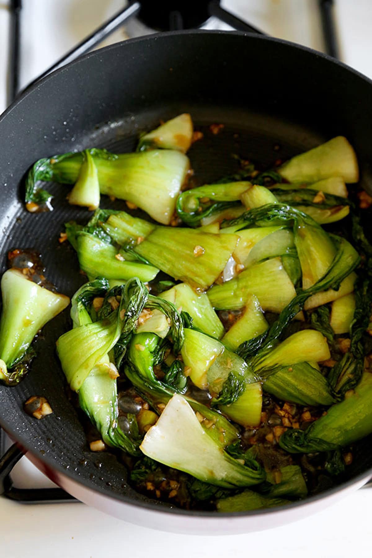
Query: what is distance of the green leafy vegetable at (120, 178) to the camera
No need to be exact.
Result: 62 cm
